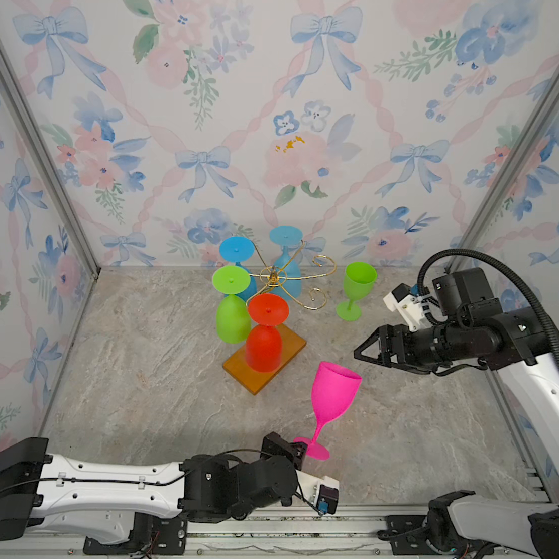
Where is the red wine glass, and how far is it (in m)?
(265, 311), 0.693 m
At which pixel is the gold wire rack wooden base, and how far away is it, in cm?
(279, 274), 78.3 cm
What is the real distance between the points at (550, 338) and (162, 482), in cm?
51.6
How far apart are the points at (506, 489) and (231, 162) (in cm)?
100.3
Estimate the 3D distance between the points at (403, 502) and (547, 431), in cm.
46.3
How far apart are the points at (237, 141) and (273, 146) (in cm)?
9.3
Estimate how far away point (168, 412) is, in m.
0.925
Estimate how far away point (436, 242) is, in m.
1.192
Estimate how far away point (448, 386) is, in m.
0.974
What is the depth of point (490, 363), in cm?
48.2
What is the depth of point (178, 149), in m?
0.957
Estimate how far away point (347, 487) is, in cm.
82.3
